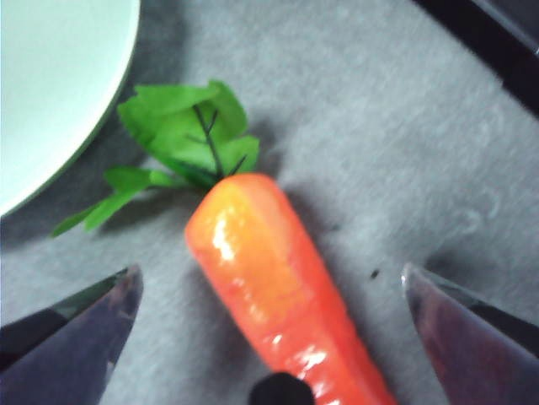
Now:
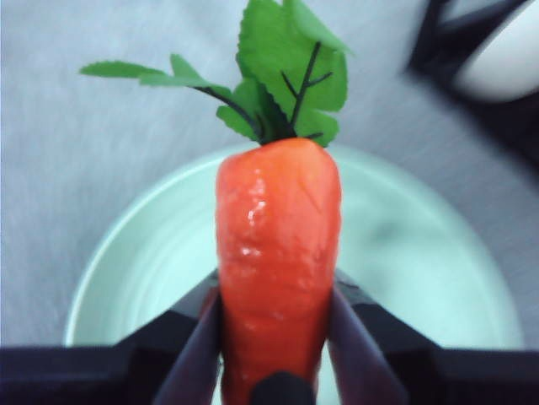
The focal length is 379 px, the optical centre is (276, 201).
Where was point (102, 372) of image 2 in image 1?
on the gripper
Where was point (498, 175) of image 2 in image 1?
out of view
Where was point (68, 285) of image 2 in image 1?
out of view
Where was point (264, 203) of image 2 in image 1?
moved
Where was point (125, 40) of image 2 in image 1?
out of view
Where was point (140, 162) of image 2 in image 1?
out of view
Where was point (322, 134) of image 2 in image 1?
moved
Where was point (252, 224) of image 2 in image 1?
moved
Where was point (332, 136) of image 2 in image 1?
moved
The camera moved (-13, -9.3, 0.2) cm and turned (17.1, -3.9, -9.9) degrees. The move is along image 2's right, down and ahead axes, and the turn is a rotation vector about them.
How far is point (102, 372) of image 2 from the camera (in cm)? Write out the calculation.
Same point in image 1: it moves with the camera, so can't triangulate
Depth ≈ 6.3 cm
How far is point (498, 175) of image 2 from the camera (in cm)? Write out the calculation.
Same point in image 1: out of view, so can't triangulate
Depth ≈ 25.2 cm
